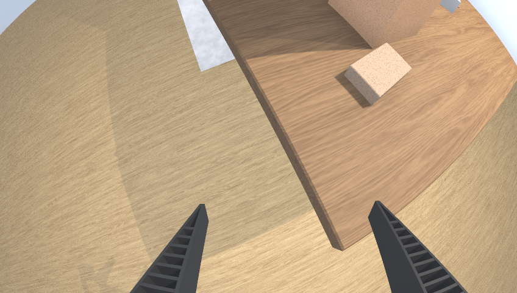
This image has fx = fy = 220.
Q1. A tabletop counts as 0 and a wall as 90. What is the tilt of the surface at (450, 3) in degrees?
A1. 90

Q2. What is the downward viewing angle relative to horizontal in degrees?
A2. 73

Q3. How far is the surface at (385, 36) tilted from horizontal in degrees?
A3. 90

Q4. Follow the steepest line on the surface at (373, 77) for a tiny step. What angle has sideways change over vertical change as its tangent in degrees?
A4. 90

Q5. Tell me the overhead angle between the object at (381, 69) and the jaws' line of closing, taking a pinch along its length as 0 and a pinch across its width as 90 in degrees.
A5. 37

